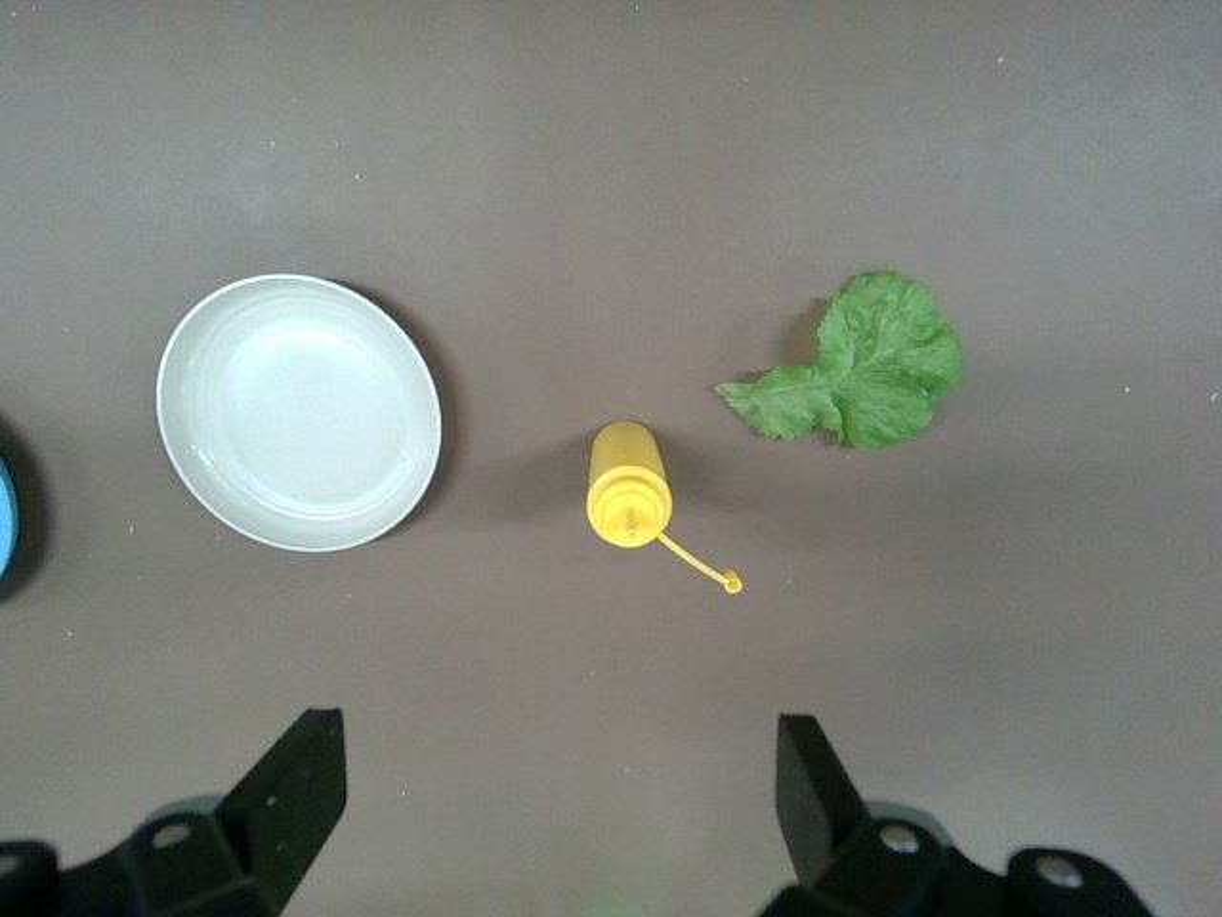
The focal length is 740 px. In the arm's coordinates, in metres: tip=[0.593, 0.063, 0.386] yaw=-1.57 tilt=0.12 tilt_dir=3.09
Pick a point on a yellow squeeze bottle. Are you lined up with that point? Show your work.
Yellow squeeze bottle: at (631, 505)
Going straight down, the gripper lands at: (598, 420)
Error right in the picture ~ 0.019 m
Error up in the picture ~ -0.019 m
Picture right, in the arm's axes = (cos(yaw), sin(yaw)) = (cos(-1.57), sin(-1.57)) = (0.001, -1.000)
Picture up, in the arm's axes = (-sin(yaw), cos(yaw)) = (1.000, 0.001)
Move = error right * picture right + error up * picture up = 0.019 * (0.001, -1.000) + (-0.019) * (1.000, 0.001) = (-0.019, -0.019) m
New position = tip + move = (0.593, 0.063) + (-0.019, -0.019) = (0.574, 0.044) m
Distance to move = sqrt((-0.019)**2 + (-0.019)**2) = 0.027 m
Lined up (within 0.02 m)? 0.027 >= 0.02, so no
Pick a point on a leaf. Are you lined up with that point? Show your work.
Leaf: at (881, 377)
Going straight down, the gripper lands at: (598, 420)
Error right in the picture ~ 0.200 m
Error up in the picture ~ 0.032 m
Picture right, in the arm's axes = (cos(yaw), sin(yaw)) = (cos(-1.57), sin(-1.57)) = (0.001, -1.000)
Picture up, in the arm's axes = (-sin(yaw), cos(yaw)) = (1.000, 0.001)
Move = error right * picture right + error up * picture up = 0.200 * (0.001, -1.000) + 0.032 * (1.000, 0.001) = (0.032, -0.200) m
New position = tip + move = (0.593, 0.063) + (0.032, -0.200) = (0.625, -0.137) m
Distance to move = sqrt(0.032**2 + (-0.200)**2) = 0.203 m
Lined up (within 0.02 m)? 0.203 >= 0.02, so no
